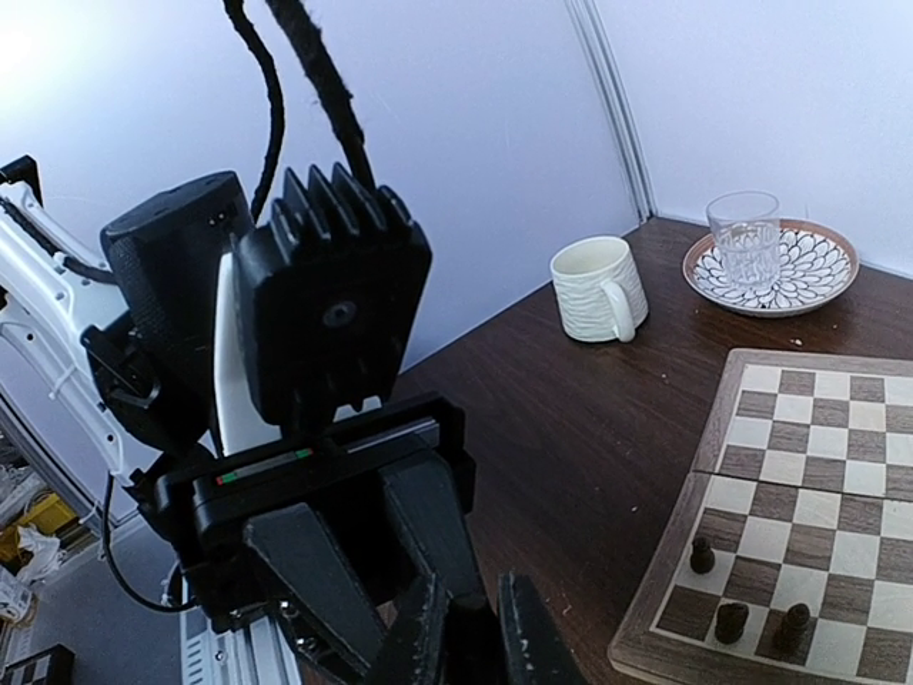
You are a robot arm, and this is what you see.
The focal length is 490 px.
Query: Tell me the width of the mug in the real world. [cm] Number only.
Result: 9.4
Query: The board @ (718, 428) is how far from the plate @ (820, 278)? [cm] Number only.
Result: 26.1
